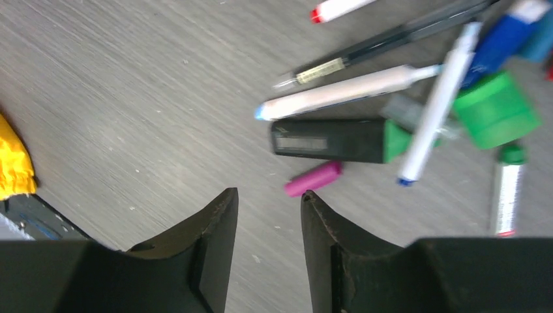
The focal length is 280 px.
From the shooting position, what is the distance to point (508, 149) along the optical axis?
0.473 feet

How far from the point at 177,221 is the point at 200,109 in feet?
0.434

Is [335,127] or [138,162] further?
[138,162]

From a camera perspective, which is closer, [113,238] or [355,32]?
[355,32]

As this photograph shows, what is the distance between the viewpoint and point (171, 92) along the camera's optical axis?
217mm

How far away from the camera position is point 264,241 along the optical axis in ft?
0.827

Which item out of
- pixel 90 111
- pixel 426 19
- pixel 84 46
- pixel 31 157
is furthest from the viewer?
pixel 31 157

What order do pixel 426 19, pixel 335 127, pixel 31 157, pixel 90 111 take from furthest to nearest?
pixel 31 157, pixel 90 111, pixel 335 127, pixel 426 19

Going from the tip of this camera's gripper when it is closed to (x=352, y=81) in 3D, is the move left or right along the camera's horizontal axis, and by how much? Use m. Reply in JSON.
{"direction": "right", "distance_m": 0.047}

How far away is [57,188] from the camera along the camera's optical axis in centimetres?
35.3

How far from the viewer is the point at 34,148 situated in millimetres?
331

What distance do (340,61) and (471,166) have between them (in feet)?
0.315

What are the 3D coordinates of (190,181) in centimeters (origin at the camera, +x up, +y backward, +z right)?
(-1.9, -25.4, -7.4)

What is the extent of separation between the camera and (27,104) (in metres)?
0.296

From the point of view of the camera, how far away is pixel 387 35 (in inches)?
5.57

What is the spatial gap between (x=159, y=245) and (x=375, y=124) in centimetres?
12.8

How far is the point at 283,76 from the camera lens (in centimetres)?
17.7

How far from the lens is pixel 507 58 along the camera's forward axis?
12.3 cm

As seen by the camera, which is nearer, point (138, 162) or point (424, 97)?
point (424, 97)

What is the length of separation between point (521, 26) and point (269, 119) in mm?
129

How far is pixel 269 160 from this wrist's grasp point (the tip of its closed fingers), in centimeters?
6.4

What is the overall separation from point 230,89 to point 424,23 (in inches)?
4.75

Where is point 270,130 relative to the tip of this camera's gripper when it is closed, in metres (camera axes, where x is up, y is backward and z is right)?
(0.038, -0.038, 0.001)

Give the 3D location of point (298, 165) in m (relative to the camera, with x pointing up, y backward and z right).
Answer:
(-0.004, -0.203, 0.019)

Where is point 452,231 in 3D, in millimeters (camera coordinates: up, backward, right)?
(-47, -181, 116)

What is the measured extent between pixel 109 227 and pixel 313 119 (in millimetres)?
304

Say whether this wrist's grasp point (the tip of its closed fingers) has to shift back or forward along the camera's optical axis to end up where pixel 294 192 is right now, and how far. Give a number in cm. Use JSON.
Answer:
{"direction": "forward", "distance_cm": 5.3}
